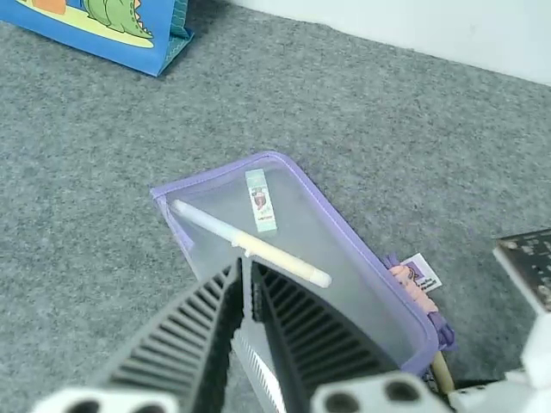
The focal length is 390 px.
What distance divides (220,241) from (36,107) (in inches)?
9.07

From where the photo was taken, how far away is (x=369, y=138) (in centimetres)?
38.3

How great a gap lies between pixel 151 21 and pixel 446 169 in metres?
0.318

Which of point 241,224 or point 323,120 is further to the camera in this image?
point 323,120

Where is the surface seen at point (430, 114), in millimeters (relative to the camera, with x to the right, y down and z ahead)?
(163, -96, 405)

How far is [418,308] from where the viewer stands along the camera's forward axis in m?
0.282

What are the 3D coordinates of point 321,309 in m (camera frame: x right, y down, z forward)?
(0.013, 0.027, 0.103)

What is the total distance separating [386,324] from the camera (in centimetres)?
28.7

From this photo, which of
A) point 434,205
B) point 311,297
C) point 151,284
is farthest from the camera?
point 434,205

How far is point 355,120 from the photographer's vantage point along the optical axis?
1.291ft

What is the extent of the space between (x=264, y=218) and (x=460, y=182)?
188 millimetres

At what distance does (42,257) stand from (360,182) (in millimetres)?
268

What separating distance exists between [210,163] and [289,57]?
0.168 m

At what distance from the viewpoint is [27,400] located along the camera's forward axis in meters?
0.248

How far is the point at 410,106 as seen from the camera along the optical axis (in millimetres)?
409

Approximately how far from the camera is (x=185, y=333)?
93 mm

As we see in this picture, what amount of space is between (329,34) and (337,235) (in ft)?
0.862

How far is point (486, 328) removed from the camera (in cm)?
29.4

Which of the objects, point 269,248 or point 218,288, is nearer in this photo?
point 218,288

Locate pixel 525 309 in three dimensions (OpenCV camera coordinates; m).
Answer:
(0.197, 0.080, 0.304)

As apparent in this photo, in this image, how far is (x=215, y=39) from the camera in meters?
0.440

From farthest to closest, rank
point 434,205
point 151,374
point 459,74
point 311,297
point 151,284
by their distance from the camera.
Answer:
point 459,74 > point 434,205 > point 151,284 > point 311,297 > point 151,374

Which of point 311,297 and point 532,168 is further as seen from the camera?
point 532,168
